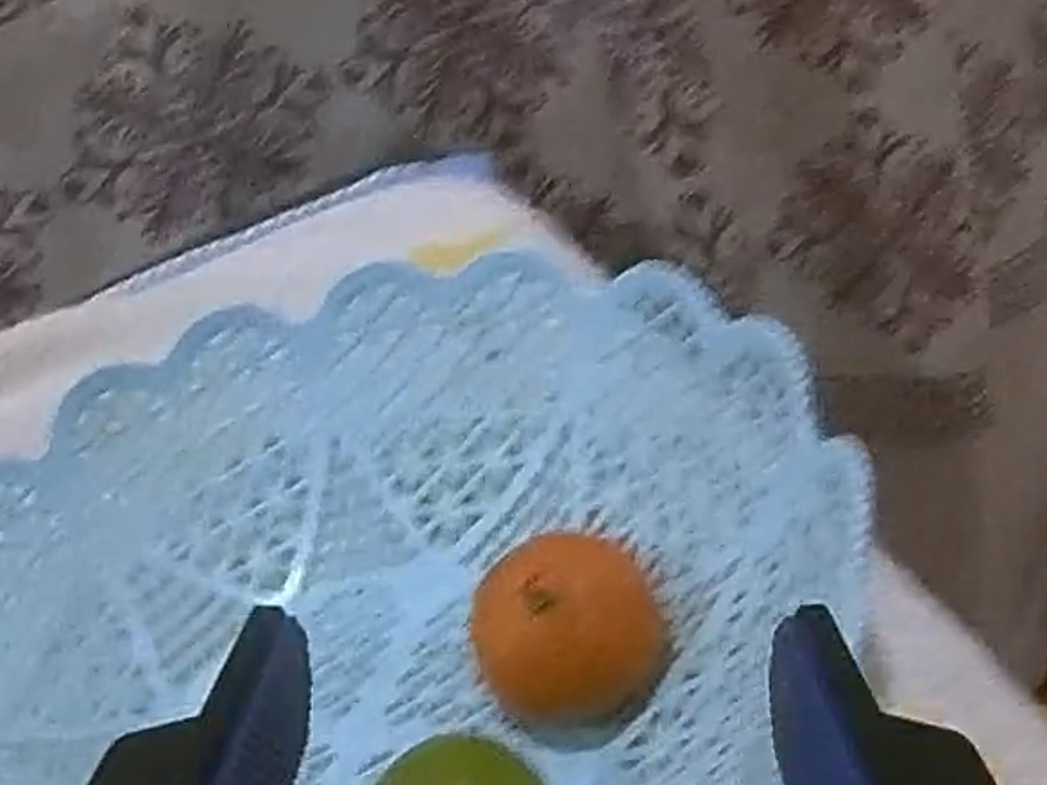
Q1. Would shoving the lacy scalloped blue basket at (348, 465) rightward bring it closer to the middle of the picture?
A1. yes

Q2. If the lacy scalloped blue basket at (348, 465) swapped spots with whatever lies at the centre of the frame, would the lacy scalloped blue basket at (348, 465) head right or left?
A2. right

